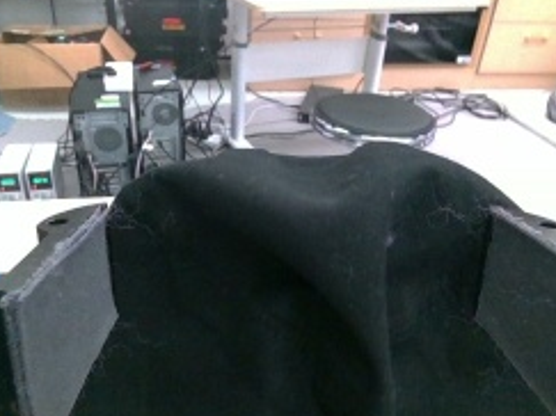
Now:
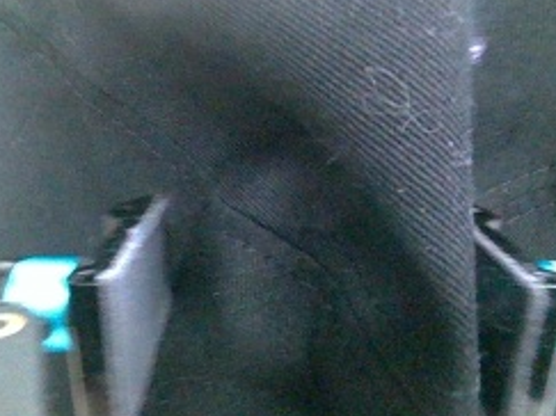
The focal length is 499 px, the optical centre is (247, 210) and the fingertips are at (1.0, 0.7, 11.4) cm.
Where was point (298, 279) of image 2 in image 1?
[306, 352]
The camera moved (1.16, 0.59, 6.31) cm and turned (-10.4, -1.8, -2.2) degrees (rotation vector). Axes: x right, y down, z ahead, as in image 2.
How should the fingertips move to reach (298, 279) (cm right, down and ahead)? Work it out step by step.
Match in image 1: (306, 352)
Lens distortion: small, but the parallax is too slight for a reliable depth
Depth by eye ≈ 9.0 cm
Right of the camera = (x − centre x) × depth ÷ focal length = (298 − 247) × 9.0 ÷ 499 = 0.9 cm
Down from the camera = (y − centre y) × depth ÷ focal length = (279 − 210) × 9.0 ÷ 499 = 1.2 cm
Offset = (right, down, depth) − fingertips = (0.9, 1.2, 9.0) − (1.0, 0.7, 11.4) = (-0.1, 0.5, -2.4) cm
Would the fingertips close on that exact spot? yes
